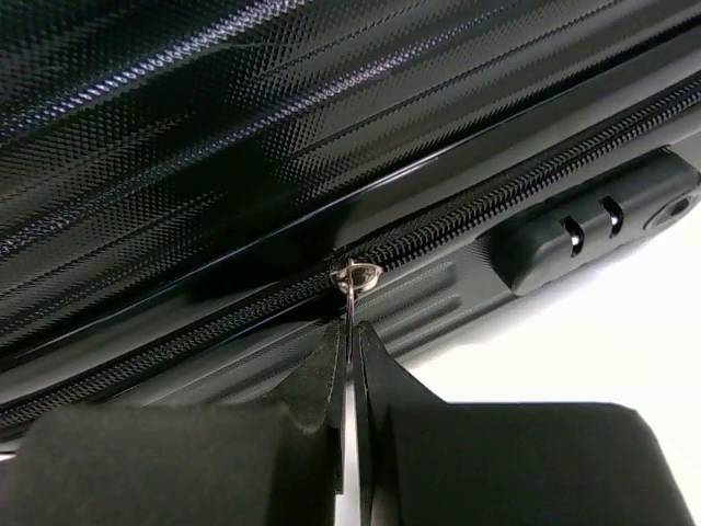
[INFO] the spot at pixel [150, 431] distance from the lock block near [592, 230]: 149mm
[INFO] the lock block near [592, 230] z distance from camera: 145mm
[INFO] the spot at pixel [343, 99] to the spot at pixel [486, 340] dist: 146mm
